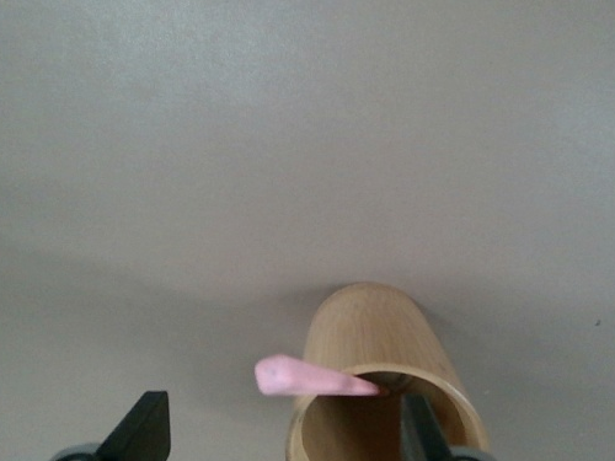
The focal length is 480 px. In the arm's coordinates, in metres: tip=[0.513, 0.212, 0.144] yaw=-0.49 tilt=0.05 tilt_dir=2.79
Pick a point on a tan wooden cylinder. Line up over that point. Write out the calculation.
Tan wooden cylinder: at (370, 333)
Where the gripper would land: (312, 302)
Error right in the picture ≈ 0.032 m
Error up in the picture ≈ 0.010 m (as if seen from straight overhead; perspective puts the point's pixel below the landing spot)
Picture right, in the arm's axes = (cos(yaw), sin(yaw)) = (cos(-0.49), sin(-0.49)) = (0.882, -0.471)
Picture up, in the arm's axes = (-sin(yaw), cos(yaw)) = (0.471, 0.882)
Move = error right × picture right + error up × picture up = 0.032 × (0.882, -0.471) + 0.010 × (0.471, 0.882) = (0.033, -0.006) m
Goal = tip + move = (0.513, 0.212) + (0.033, -0.006) = (0.546, 0.206) m
Length of the move = √(0.033² + (-0.006)²) = 0.034 m
Lined up to begin with (within 0.02 m)? 0.034 ≥ 0.02, so no
